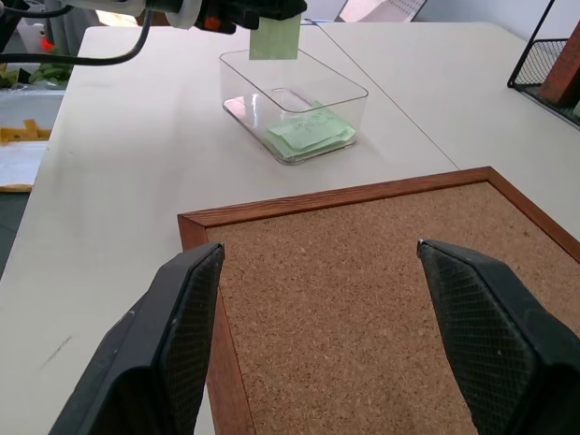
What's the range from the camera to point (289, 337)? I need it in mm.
205 mm

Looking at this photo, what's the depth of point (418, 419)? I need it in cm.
17.8 cm

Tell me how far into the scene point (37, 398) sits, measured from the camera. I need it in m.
0.180 m

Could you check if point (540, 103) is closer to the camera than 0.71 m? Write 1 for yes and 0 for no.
1

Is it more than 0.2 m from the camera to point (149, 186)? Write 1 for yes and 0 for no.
1

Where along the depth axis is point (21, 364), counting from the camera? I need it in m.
0.191 m

